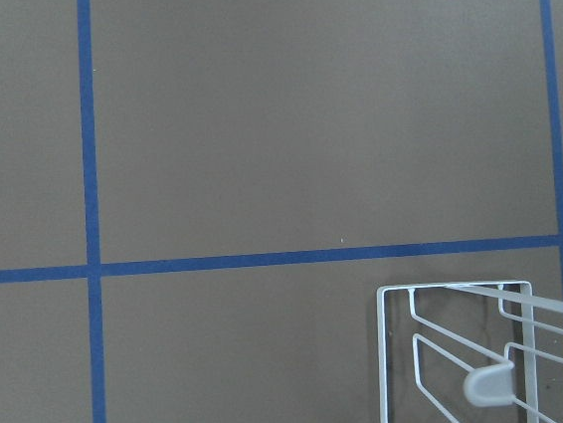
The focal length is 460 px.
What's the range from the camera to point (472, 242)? 40.1 cm
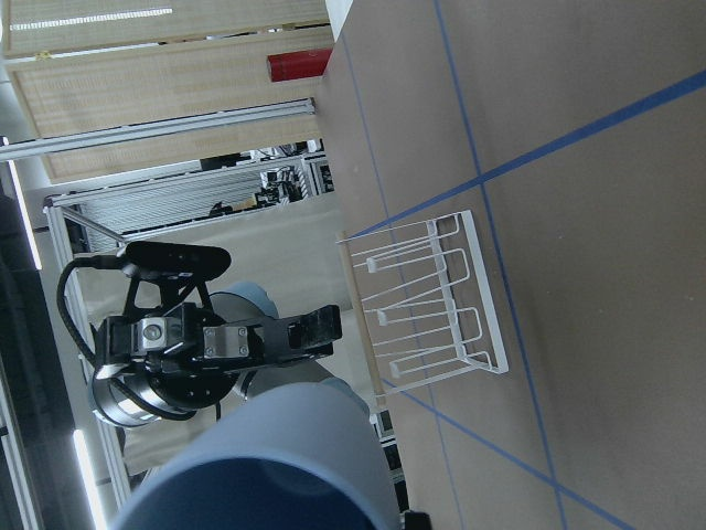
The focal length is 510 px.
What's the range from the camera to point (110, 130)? 126.9 cm
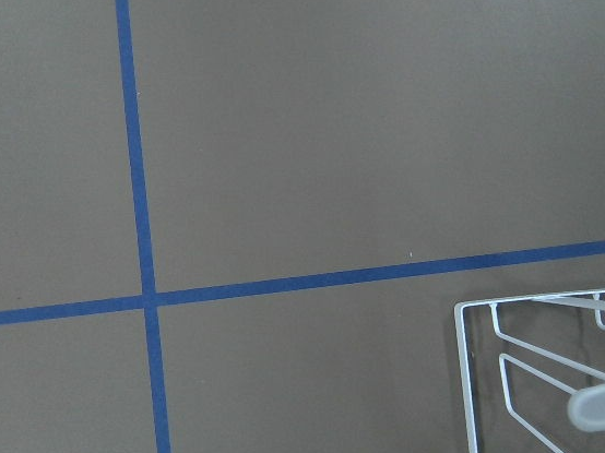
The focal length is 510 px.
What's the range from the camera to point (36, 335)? 38.2 cm
